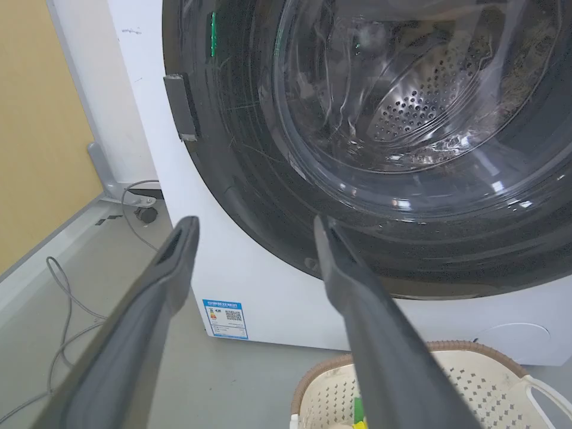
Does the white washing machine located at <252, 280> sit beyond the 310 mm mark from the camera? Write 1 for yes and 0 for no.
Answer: 1
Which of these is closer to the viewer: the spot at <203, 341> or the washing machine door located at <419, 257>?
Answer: the washing machine door located at <419, 257>
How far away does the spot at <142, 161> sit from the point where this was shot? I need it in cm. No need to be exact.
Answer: 95 cm
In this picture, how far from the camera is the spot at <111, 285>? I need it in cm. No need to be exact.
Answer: 71 cm
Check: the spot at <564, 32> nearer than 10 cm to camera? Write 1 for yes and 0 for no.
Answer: 0
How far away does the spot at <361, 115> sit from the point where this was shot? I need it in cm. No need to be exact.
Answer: 33 cm
